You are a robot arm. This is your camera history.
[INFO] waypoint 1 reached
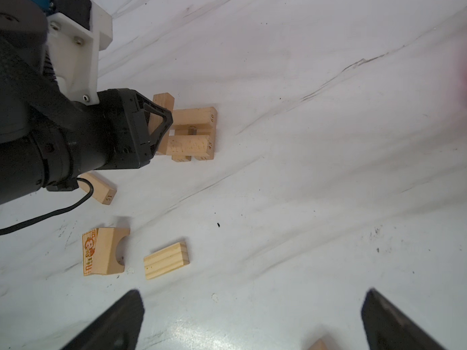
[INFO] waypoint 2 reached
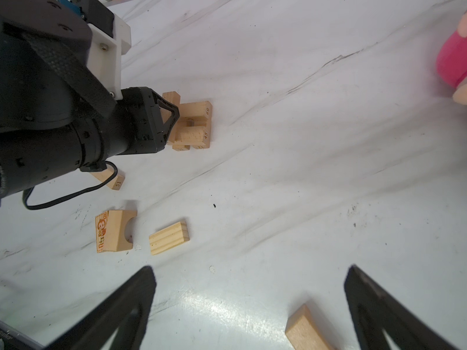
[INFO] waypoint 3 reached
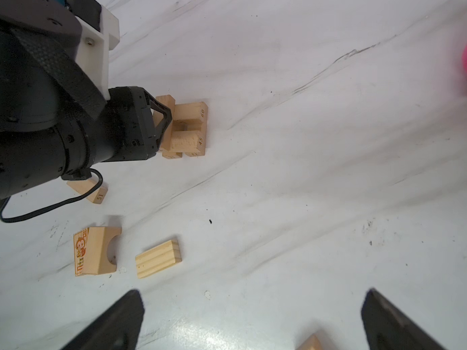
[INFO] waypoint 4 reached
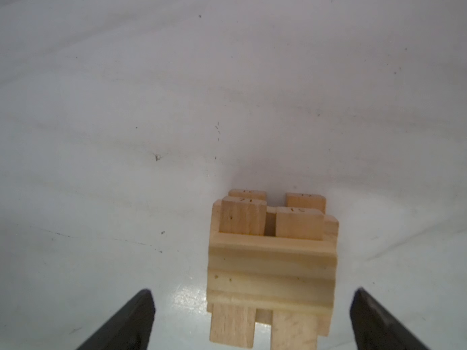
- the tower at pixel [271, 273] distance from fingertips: 0.016m
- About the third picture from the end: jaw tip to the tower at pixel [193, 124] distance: 0.277m
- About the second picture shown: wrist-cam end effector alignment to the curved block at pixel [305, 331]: right by 0.061m, down by 0.148m
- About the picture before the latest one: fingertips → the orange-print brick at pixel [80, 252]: 0.355m
